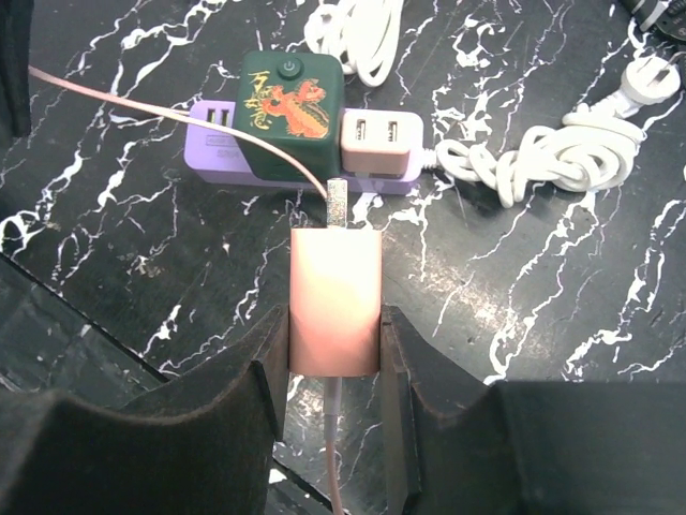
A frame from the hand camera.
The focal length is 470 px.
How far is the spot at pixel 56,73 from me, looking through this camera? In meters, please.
Around 0.360 m.
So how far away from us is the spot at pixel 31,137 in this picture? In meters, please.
Around 0.354 m.
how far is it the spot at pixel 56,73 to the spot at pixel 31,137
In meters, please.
Around 0.053 m.
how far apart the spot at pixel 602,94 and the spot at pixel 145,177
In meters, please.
Around 0.343 m.
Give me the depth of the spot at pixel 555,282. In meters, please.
Around 0.320 m.
